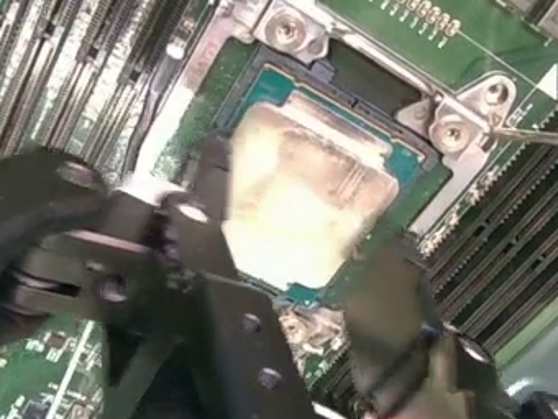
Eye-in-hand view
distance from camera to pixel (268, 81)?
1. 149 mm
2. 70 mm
1. 149 mm
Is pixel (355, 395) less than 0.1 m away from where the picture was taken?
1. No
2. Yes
1. No
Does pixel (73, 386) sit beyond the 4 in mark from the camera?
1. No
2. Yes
2. Yes
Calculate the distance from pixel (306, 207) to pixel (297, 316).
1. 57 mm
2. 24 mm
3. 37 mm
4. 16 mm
3. 37 mm
